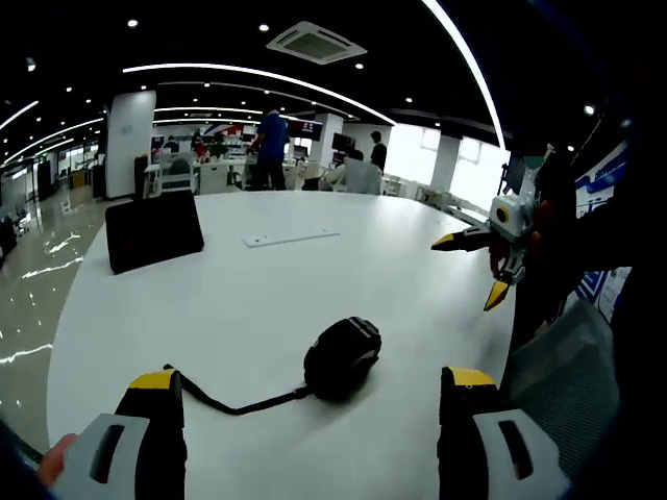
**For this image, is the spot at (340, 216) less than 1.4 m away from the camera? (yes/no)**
yes

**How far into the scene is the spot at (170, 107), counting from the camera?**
374.5 cm

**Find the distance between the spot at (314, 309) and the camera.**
35.5 cm

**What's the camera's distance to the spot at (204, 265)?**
40.7 cm

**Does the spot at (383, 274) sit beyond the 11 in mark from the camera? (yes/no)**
yes

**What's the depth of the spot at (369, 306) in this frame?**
38.5 cm

